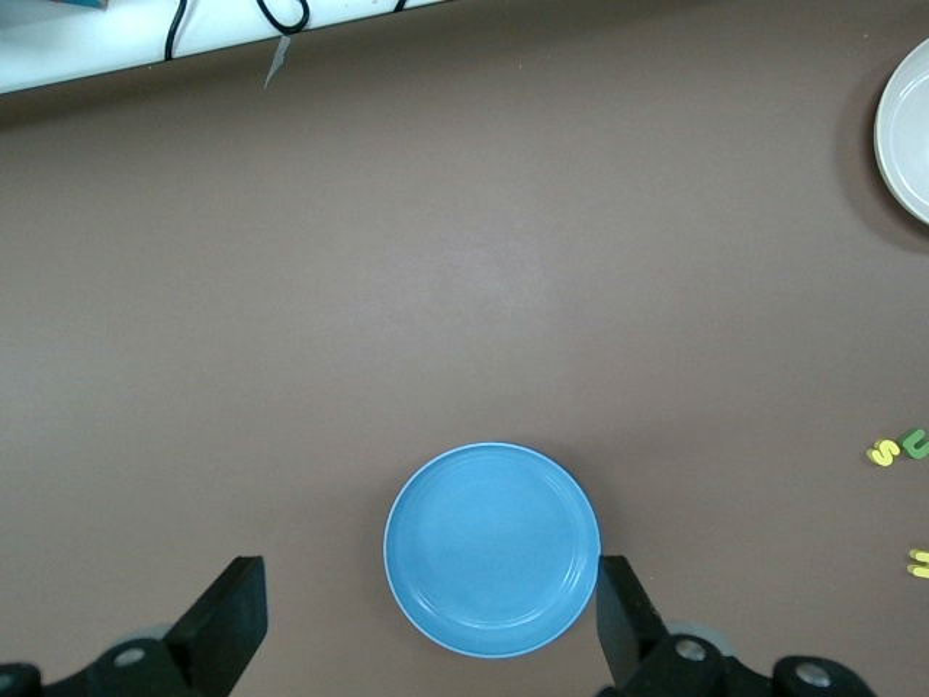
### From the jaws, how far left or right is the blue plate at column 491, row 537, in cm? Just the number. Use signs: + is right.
+3.1

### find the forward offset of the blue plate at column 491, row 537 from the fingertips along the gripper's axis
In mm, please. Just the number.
355

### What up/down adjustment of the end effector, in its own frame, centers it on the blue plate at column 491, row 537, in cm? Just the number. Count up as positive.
-14.2

